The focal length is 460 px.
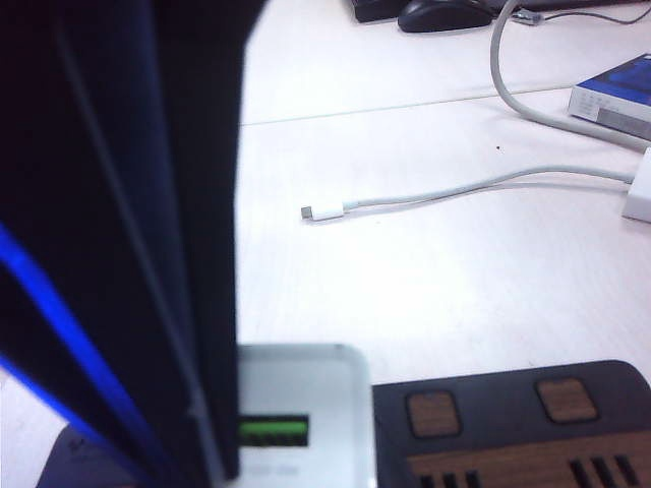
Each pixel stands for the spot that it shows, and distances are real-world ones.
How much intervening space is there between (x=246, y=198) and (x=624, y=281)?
0.229 metres

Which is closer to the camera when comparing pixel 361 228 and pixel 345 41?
pixel 361 228

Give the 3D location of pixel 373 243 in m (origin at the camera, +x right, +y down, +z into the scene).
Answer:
(0.025, 0.001, 0.269)

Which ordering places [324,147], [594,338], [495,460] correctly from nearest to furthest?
[495,460], [594,338], [324,147]

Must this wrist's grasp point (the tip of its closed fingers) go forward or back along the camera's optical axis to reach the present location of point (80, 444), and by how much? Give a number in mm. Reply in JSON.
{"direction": "forward", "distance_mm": 33}

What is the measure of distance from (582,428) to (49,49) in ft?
0.465

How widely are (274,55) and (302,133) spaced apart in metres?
0.229

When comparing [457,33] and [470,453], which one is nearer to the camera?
[470,453]

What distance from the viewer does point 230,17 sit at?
6.3 centimetres

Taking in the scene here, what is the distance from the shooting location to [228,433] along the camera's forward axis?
0.240 feet

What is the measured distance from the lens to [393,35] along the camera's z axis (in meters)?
0.574

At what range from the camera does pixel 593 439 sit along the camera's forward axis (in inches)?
4.82

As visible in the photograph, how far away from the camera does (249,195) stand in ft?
1.070

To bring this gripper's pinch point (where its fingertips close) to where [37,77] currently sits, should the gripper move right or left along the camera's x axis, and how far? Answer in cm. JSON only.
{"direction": "left", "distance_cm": 1.9}

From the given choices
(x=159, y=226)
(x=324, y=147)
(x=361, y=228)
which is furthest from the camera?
(x=324, y=147)

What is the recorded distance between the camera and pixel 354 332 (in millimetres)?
220

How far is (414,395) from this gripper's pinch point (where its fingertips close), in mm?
57

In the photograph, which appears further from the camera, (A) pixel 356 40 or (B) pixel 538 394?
(A) pixel 356 40

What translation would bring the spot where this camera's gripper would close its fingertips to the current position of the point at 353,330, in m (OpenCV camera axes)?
(0.019, 0.005, 0.125)

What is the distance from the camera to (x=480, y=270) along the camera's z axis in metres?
0.240

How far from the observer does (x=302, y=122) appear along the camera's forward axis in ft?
1.342

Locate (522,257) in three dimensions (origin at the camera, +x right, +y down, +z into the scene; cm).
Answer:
(10.1, 0.8, 24.5)

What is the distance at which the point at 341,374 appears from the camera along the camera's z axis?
0.087 metres

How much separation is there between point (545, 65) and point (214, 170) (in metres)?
0.463

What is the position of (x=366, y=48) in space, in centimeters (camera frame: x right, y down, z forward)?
(4.2, -22.9, 54.8)

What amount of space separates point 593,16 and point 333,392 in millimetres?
613

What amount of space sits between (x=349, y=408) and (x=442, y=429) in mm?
61
